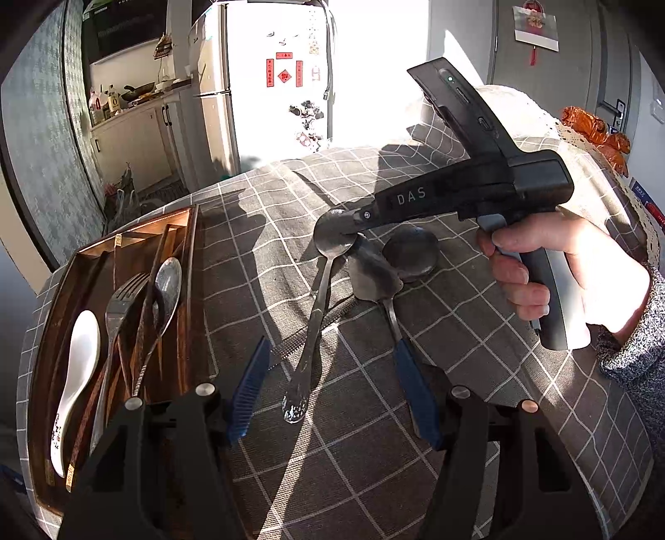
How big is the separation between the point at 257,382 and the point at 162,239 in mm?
190

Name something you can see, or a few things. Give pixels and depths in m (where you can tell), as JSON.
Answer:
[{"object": "serrated server", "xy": [374, 278], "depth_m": 0.191}, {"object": "white ceramic spoon", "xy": [79, 366]}, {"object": "fork", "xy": [121, 303], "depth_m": 0.135}, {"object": "round-bowled spoon", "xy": [410, 254], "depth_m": 0.199}, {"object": "wooden organizer tray", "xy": [188, 265], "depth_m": 0.170}, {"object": "long metal spoon", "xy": [318, 308], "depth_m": 0.177}]

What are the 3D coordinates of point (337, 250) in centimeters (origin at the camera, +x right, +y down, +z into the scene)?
(0.6, -2.1, 21.6)

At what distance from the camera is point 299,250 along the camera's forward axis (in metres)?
0.220

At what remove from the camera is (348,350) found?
0.155 m

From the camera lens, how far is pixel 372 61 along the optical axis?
637mm

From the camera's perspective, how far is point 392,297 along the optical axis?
179 millimetres

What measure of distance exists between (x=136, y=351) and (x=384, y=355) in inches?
6.19

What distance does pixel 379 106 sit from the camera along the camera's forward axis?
749 millimetres

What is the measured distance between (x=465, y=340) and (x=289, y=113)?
862 mm

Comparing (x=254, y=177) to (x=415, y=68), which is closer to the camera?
(x=415, y=68)

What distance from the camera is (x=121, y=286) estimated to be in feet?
0.497

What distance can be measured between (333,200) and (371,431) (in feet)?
0.770

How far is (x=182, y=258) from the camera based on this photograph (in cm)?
17.4

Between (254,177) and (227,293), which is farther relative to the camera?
(254,177)

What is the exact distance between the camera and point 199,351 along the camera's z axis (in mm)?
138

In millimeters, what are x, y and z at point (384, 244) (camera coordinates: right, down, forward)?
(49, -28, 227)

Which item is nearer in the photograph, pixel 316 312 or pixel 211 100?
pixel 316 312
